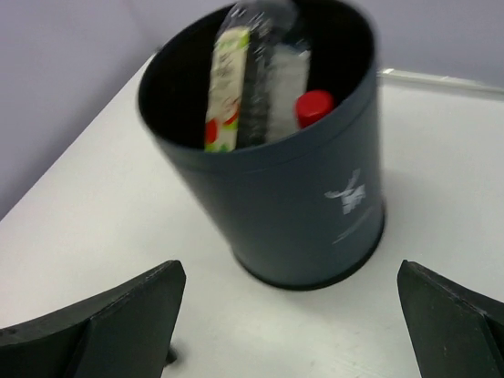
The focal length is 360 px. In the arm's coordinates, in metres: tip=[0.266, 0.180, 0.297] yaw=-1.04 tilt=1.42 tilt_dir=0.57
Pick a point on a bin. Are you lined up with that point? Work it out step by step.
Bin: pixel (301, 200)
Going straight down, the gripper lands at: (346, 376)
Gap right in the picture ~ -0.014 m
Gap up in the picture ~ 0.112 m
Picture right, in the arm's axes = (cos(yaw), sin(yaw)) = (cos(-1.04), sin(-1.04)) = (0.506, -0.862)
Picture up, in the arm's axes = (-sin(yaw), cos(yaw)) = (0.862, 0.506)
Move = gap right * picture right + gap up * picture up = -0.014 * (0.506, -0.862) + 0.112 * (0.862, 0.506) = (0.089, 0.069) m
Goal = tip + move = (0.266, 0.180) + (0.089, 0.069) = (0.355, 0.249) m
Length of the move = sqrt(0.089**2 + 0.069**2) = 0.113 m
Lined up (within 0.02 m)? 0.113 >= 0.02, so no
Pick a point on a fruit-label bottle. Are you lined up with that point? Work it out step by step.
Fruit-label bottle: pixel (223, 86)
Going straight down, the gripper lands at: (346, 376)
Gap right in the picture ~ -0.076 m
Gap up in the picture ~ 0.214 m
Picture right, in the arm's axes = (cos(yaw), sin(yaw)) = (cos(-1.04), sin(-1.04)) = (0.506, -0.862)
Picture up, in the arm's axes = (-sin(yaw), cos(yaw)) = (0.862, 0.506)
Move = gap right * picture right + gap up * picture up = -0.076 * (0.506, -0.862) + 0.214 * (0.862, 0.506) = (0.146, 0.174) m
Goal = tip + move = (0.266, 0.180) + (0.146, 0.174) = (0.412, 0.354) m
Length of the move = sqrt(0.146**2 + 0.174**2) = 0.227 m
Lined up (within 0.02 m)? 0.227 >= 0.02, so no
